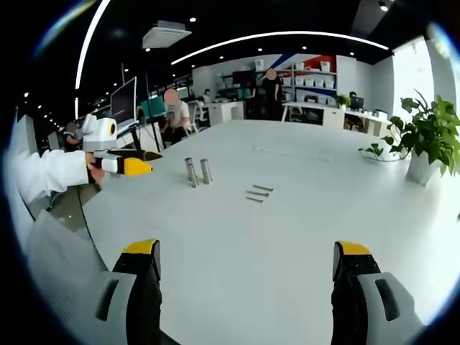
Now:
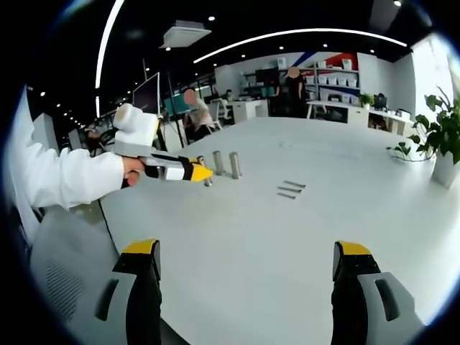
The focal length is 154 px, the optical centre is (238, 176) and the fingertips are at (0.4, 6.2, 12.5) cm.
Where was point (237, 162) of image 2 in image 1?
[208, 168]
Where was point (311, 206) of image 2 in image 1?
[278, 209]
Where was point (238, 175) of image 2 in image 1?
[209, 180]
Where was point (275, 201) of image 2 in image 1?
[243, 206]
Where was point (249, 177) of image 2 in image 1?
[220, 182]
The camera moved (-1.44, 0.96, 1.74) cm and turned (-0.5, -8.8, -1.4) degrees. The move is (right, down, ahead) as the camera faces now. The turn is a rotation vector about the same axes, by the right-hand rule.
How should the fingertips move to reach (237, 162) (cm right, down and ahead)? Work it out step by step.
Same point in image 1: (208, 168)
Lens distortion: small
Corrected for the turn = (208, 168) rotated by (0.5, 8.8, 1.4) degrees = (232, 166)
Parallax in x = 232 - 237 = -5 px, too small to triangulate
Depth ≈ 37.1 cm
Right of the camera = (x - centre x) · depth / focal length = (237 - 238) · 37.1 / 154 = -0.2 cm
Down from the camera = (y - centre y) · depth / focal length = (162 - 176) · 37.1 / 154 = -3.4 cm
From the fingertips = (right, down, depth) - fingertips = (-0.2, -3.4, 37.1) - (0.4, 6.2, 12.5) = (-0.6, -9.6, 24.6) cm
Between the fingers? no
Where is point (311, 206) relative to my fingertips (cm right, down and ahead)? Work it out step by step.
Same point in image 1: (278, 209)
Lens distortion: small
Corrected for the turn = (278, 209) rotated by (0.5, 8.8, 1.4) degrees = (304, 211)
Parallax in x = 304 - 311 = -7 px, too small to triangulate
Depth ≈ 25.9 cm
Right of the camera ≈ 13.6 cm
Down from the camera ≈ 5.7 cm
From the fingertips = (right, down, depth) - fingertips = (13.6, 5.7, 25.9) - (0.4, 6.2, 12.5) = (13.2, -0.5, 13.4) cm
Between the fingers? no
